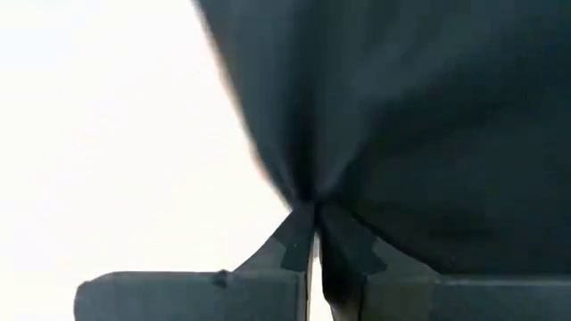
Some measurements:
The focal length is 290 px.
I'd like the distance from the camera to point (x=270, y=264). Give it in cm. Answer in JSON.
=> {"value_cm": 6.0}
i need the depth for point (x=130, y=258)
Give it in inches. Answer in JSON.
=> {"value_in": 6.5}
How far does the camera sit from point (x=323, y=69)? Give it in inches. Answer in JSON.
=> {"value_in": 5.2}
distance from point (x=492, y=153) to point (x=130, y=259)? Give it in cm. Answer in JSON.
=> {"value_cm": 19.3}
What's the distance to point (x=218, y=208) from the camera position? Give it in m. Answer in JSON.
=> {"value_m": 0.154}
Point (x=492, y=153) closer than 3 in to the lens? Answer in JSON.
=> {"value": false}
